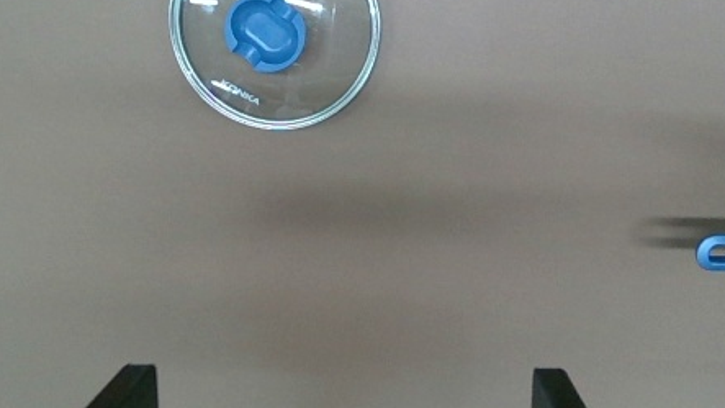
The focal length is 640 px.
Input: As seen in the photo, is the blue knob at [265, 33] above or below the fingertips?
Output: Above
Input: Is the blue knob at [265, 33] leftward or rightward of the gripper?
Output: Left
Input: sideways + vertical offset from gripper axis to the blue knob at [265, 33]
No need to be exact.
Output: Left: 8 centimetres / up: 11 centimetres
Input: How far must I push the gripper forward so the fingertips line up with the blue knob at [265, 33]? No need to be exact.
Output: About 32 centimetres
